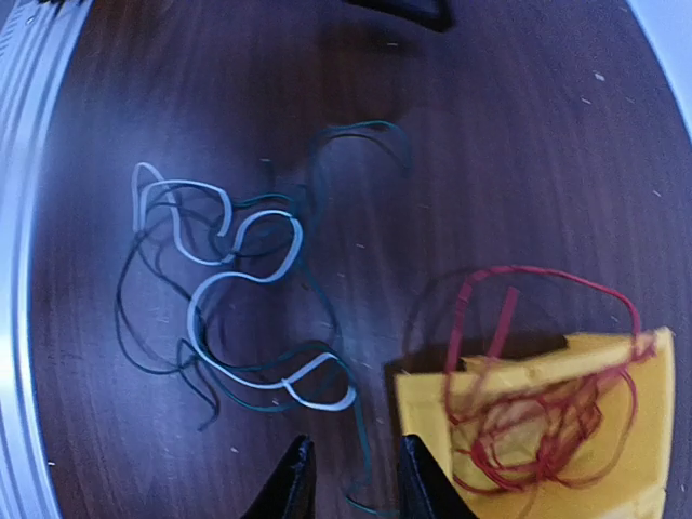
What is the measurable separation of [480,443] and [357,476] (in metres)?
0.086

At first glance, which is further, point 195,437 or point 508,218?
point 508,218

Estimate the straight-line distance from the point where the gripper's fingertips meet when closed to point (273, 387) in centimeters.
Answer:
13.2

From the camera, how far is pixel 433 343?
0.230m

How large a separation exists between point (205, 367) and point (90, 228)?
0.127 metres

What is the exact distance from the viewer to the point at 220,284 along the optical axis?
0.218 metres

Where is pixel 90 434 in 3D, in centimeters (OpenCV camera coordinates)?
(-17.9, 12.1, 18.7)

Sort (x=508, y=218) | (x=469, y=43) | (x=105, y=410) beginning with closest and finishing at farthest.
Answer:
(x=105, y=410) < (x=508, y=218) < (x=469, y=43)

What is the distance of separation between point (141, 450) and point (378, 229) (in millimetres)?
218

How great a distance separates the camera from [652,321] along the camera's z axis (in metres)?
0.259

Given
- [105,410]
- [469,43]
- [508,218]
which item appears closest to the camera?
[105,410]

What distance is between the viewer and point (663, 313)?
0.263m

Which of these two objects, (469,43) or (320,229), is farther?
(469,43)

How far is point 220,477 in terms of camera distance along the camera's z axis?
0.197 metres

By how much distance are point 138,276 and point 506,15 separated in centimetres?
39.9

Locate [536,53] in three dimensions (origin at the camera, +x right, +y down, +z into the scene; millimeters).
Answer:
(181, -198, 288)

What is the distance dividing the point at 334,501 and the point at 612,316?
26.1 centimetres

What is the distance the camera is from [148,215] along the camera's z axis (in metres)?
0.218

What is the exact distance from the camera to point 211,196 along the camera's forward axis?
226 millimetres

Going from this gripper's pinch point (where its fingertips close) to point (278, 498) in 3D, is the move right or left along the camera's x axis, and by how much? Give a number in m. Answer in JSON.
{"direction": "left", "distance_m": 0.016}

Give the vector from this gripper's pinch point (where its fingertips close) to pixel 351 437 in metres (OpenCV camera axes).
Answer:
(-0.001, 0.059, 0.121)

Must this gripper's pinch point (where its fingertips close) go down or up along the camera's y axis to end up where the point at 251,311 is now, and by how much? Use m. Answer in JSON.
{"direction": "up", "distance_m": 0.021}

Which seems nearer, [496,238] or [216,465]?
[216,465]

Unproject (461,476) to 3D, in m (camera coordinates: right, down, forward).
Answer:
(0.076, 0.151, 0.215)

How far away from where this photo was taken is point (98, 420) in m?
0.190

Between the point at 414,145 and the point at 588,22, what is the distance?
0.326 metres

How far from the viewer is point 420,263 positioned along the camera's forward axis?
237mm
